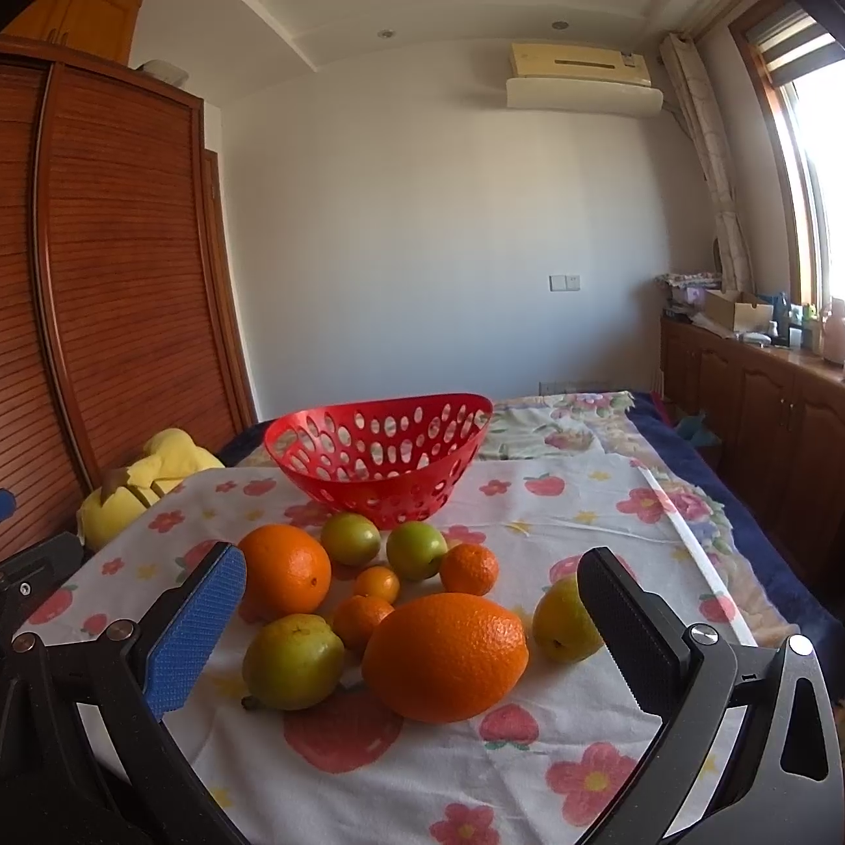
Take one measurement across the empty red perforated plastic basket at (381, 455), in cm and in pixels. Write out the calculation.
Real span ≈ 17.8 cm
Edge pixels: (284, 474), (475, 454)
Span in pixels = √((475 − 284)² + (474 − 454)²) = 192 px
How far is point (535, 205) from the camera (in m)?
1.837
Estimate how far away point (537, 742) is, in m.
0.172
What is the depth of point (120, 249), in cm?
81.0
